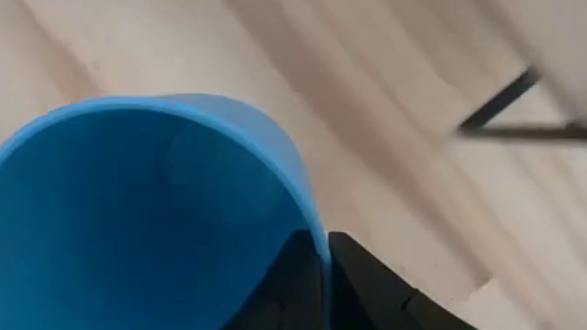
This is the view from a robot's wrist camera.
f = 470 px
The distance between the camera and the spot at [424, 32] comes out to 13.3in.
The image puts the spot at [387, 134] at a depth of 13.5in.
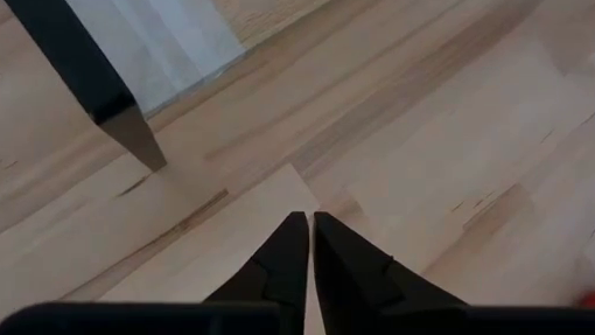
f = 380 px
The distance between the camera and the spot at [200, 4] comes out to 4.9in.
The image puts the spot at [527, 14] at a depth of 14.3in.
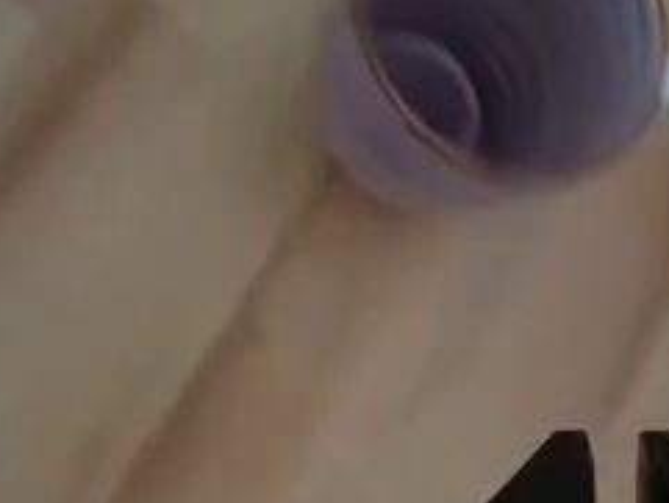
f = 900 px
The distance between the camera and the spot at [23, 1] comes out to 11.9in.
The image puts the spot at [473, 245] at a depth of 12.7in.
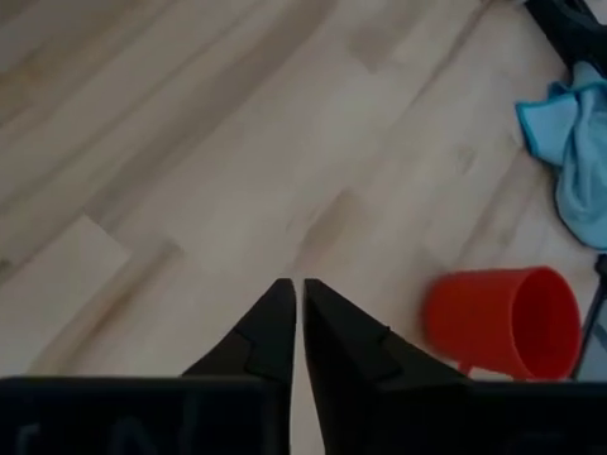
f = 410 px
The distance between the camera and the spot at [200, 286] comes out to 11.2in.
The image puts the spot at [312, 185] at a depth of 13.5in.
